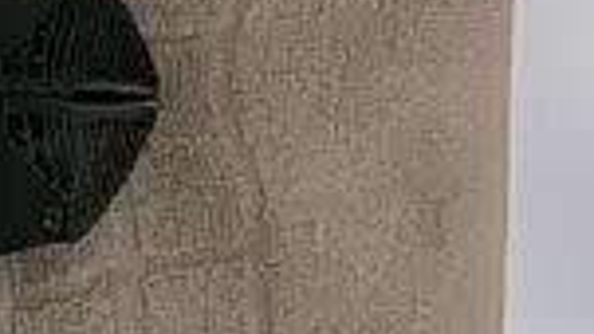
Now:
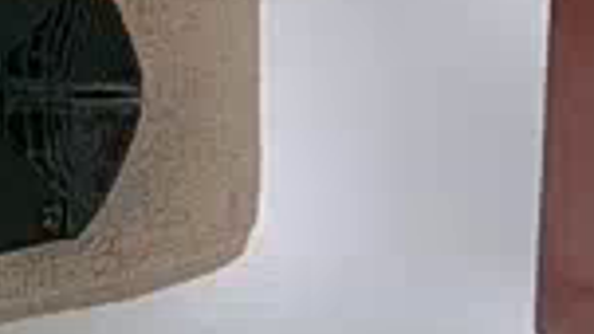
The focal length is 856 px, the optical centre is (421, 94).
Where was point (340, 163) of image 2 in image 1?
[550, 319]
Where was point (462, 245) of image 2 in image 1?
out of view
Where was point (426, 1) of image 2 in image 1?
out of view
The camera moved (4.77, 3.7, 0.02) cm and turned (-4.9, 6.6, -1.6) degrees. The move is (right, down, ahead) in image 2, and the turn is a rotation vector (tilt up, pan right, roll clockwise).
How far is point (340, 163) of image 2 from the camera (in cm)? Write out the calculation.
In image 1: (550, 319)
Lens distortion: small
Without the rotation = (550, 319) rotated by (4.9, -6.6, 1.6) degrees = (444, 242)
Disparity in x = 444 - 340 = 104 px
Pixels from centre = 444 - 421 = 23 px
Depth = (focal length × move right - pixels from centre × move ahead) / disparity = (856 × 4.77 - 23 × 0.02) / 104 = (4083.12 - 0.46) / 104 = 4082.66 / 104 = 39.3 cm
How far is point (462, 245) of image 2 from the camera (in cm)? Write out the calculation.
In image 1: out of view, so can't triangulate
Estimated depth ≈ 50.7 cm
